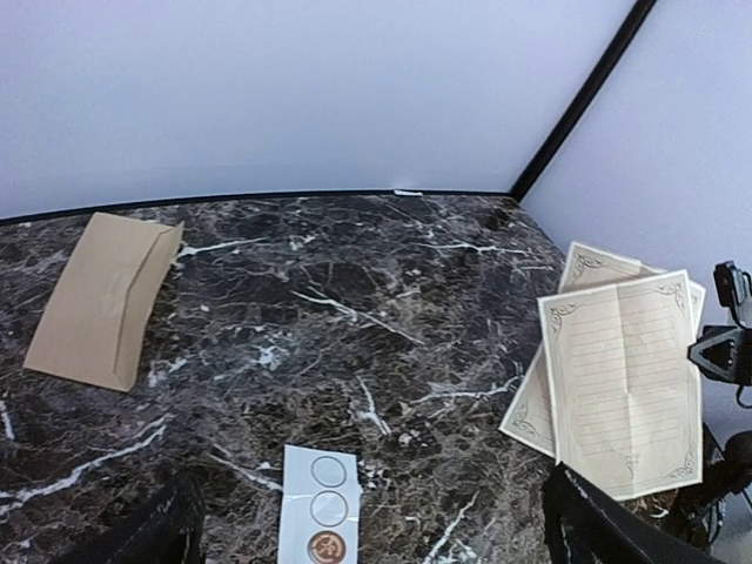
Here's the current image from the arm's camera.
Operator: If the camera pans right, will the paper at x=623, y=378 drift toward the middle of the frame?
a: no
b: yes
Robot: b
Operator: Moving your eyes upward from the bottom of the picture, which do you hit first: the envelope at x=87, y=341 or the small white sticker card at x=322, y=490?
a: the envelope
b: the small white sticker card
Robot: b
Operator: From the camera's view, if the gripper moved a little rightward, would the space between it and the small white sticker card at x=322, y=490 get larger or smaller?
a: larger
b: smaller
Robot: a
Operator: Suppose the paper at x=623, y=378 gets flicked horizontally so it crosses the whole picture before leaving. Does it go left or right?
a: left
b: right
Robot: a
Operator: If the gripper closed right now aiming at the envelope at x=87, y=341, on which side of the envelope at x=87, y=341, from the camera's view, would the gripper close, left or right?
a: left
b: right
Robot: b
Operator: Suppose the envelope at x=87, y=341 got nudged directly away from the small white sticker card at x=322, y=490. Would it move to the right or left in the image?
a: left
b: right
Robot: a
